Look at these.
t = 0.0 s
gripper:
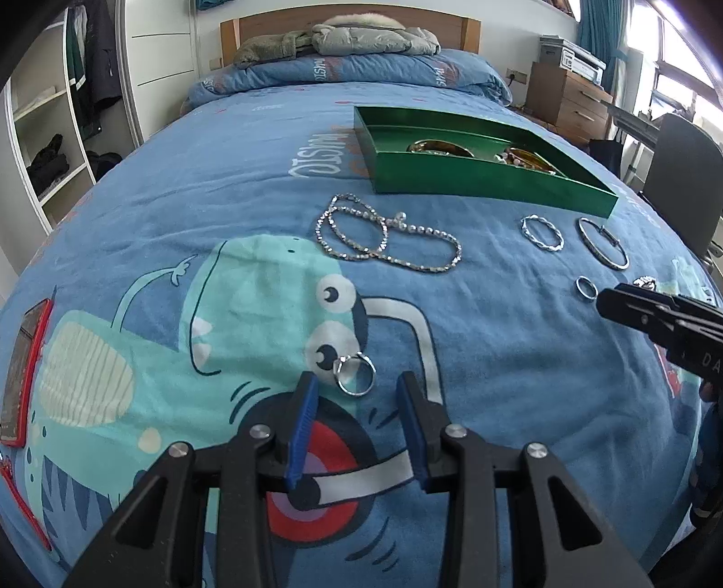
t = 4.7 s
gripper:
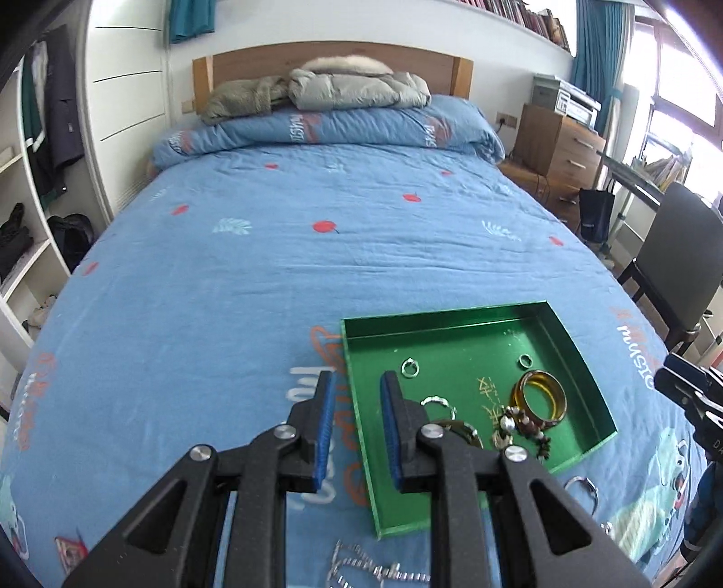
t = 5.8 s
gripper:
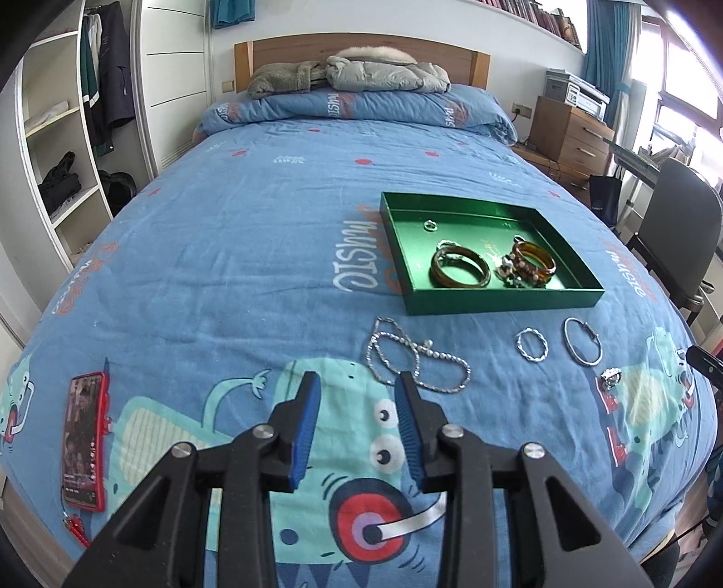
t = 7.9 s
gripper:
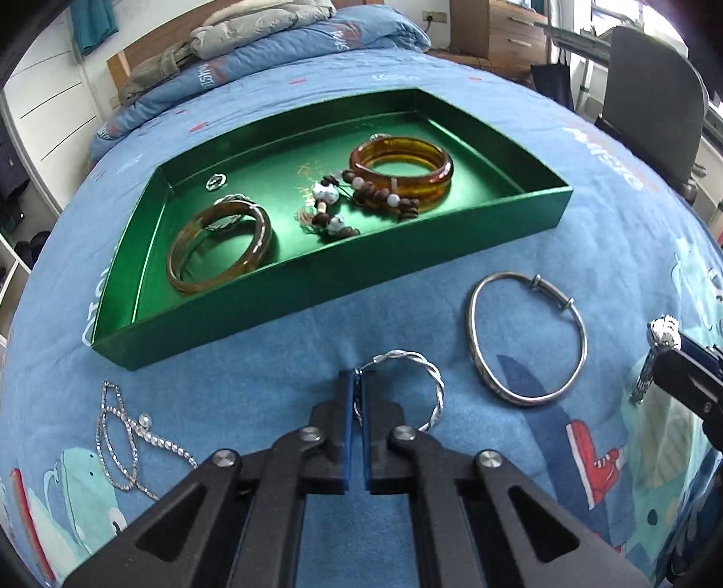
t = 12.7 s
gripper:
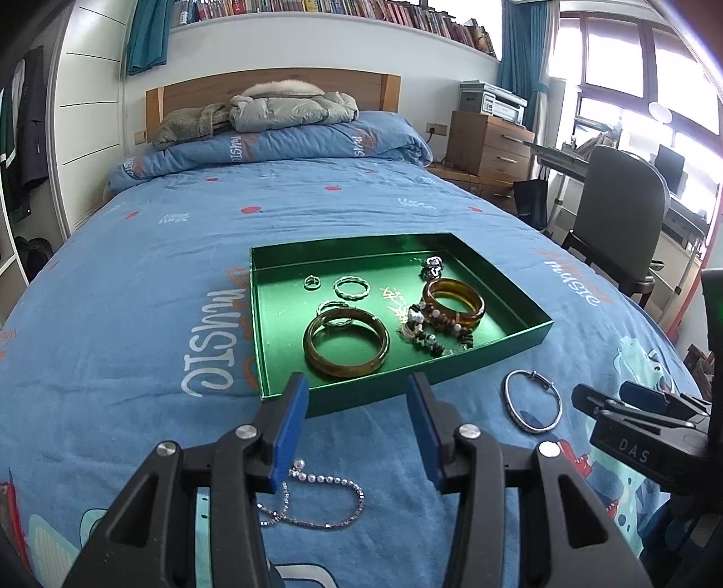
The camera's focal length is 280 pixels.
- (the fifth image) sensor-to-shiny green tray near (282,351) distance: 23.7 cm
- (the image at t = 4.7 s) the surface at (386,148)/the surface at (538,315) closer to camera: the surface at (538,315)
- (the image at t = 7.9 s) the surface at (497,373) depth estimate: 10.8 cm
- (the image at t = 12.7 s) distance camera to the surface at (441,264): 37.3 cm
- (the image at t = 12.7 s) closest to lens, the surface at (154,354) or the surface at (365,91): the surface at (154,354)
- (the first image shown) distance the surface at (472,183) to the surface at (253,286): 18.7 cm
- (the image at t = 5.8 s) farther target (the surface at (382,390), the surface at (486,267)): the surface at (486,267)
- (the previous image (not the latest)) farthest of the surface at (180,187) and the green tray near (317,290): the surface at (180,187)
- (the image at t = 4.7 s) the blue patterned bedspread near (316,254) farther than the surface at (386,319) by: 12.5 cm
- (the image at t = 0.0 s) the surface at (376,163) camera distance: 19.3 cm
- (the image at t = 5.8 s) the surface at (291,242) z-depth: 35.5 cm
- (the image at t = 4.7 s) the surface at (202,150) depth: 87.9 cm
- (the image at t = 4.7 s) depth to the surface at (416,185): 70.1 cm
